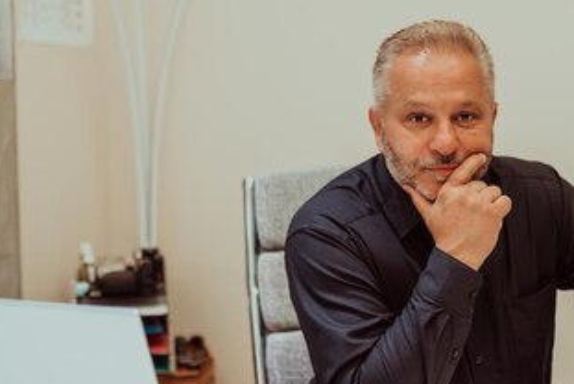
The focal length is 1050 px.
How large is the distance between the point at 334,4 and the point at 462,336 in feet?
5.73

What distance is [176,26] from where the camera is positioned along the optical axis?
335 cm

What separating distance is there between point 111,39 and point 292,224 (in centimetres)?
189

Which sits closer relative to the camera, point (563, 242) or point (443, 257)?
point (443, 257)

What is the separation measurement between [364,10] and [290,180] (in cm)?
104

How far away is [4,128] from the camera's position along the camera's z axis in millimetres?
3124

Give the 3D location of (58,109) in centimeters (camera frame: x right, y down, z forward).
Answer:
(-72, -26, 337)

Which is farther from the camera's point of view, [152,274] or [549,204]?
[152,274]

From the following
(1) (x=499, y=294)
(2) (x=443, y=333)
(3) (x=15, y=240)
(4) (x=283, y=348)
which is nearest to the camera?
(2) (x=443, y=333)

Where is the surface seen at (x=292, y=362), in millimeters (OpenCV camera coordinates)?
(12, 345, 2118)

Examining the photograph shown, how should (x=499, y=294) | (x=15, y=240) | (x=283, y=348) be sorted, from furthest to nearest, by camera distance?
1. (x=15, y=240)
2. (x=283, y=348)
3. (x=499, y=294)

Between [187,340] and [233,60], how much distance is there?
0.91m

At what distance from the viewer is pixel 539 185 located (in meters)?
1.91

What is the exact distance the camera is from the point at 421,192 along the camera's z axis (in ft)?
5.68

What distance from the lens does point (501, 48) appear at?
9.30 feet

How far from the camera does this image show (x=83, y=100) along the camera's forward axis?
3.48 metres

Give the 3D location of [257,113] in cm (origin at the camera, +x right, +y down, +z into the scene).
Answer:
(-9, -24, 327)

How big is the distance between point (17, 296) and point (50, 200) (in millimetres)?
339

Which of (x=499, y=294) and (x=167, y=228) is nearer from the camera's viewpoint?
(x=499, y=294)

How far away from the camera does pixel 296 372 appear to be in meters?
2.12

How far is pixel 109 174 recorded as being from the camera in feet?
11.8

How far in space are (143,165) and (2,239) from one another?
51 centimetres

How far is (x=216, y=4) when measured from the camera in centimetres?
333
